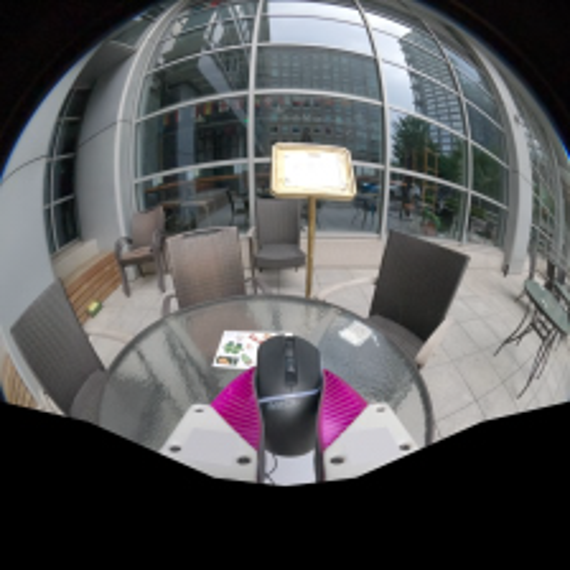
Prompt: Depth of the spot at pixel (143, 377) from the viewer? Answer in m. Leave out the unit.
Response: 0.49

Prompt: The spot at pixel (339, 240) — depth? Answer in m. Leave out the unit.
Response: 2.90

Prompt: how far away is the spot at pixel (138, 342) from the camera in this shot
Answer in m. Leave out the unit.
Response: 0.62

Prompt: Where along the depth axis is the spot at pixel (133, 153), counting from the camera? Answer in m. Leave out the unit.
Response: 2.22

